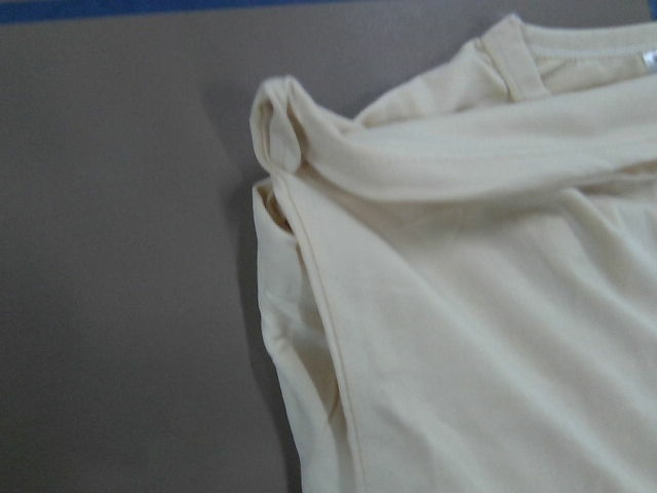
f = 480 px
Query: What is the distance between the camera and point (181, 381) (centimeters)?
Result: 18.9 centimeters.
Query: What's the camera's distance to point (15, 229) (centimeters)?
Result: I'd estimate 18.7 centimeters.
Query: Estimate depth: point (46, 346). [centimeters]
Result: That's 18.3 centimeters.
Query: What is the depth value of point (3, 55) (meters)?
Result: Around 0.195 meters.
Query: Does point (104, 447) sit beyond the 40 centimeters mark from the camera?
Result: no
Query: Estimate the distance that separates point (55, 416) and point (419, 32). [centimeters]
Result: 22.5 centimeters or so.
